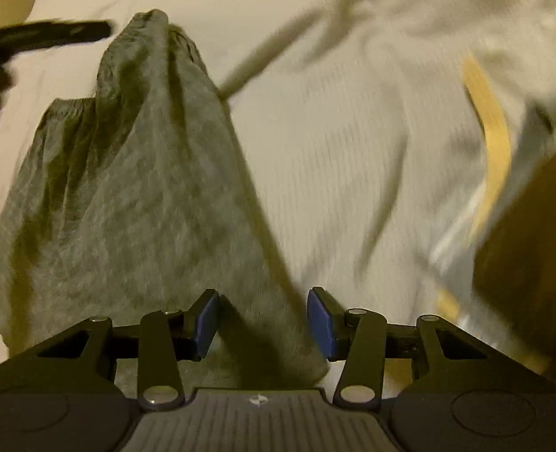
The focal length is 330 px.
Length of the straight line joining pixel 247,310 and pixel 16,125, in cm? 60.3 cm
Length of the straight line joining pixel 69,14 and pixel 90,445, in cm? 67.8 cm
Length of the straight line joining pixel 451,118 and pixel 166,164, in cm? 16.1 cm
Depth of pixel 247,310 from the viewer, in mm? 156 mm
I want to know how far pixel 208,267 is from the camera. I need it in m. 0.171 m
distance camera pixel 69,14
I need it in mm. 424 mm
